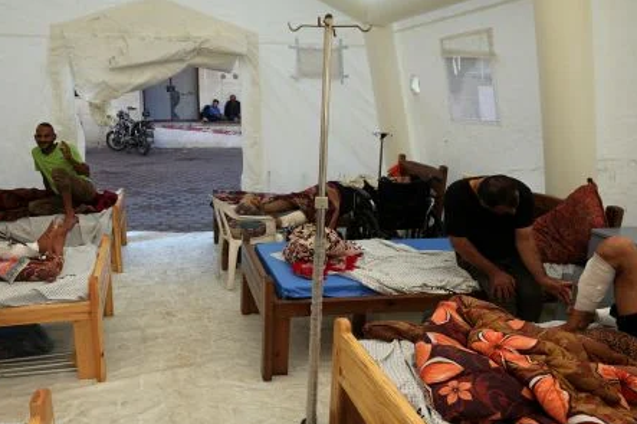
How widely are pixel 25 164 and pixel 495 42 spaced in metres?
4.18

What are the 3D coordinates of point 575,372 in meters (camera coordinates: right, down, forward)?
(0.83, 0.53, 1.95)

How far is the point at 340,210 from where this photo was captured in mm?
4899

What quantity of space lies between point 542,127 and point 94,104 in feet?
13.3

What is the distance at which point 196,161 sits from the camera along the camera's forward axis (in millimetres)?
10772

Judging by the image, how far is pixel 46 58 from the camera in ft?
17.1

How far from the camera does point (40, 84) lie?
5227mm

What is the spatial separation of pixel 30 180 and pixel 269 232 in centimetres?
247

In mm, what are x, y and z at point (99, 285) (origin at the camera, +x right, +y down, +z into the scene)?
(-1154, 386, 2942)

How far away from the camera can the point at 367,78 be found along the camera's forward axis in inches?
242

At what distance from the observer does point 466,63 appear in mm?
4928

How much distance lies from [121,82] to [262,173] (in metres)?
1.63

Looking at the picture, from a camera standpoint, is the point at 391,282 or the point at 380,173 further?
the point at 380,173

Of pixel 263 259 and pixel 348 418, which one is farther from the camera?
pixel 263 259

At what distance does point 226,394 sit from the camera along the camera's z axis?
2820 millimetres

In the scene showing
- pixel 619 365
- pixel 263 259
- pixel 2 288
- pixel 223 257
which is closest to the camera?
pixel 619 365

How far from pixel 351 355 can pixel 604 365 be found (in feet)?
2.91

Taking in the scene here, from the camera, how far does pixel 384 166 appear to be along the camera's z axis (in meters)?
6.38

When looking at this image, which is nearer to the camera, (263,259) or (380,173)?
(263,259)

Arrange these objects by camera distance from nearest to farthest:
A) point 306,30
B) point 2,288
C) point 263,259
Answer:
point 2,288 < point 263,259 < point 306,30

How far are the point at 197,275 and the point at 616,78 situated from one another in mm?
3155

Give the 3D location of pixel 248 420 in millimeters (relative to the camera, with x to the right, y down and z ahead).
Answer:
(-327, 957, 2587)

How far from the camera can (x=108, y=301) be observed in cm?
367
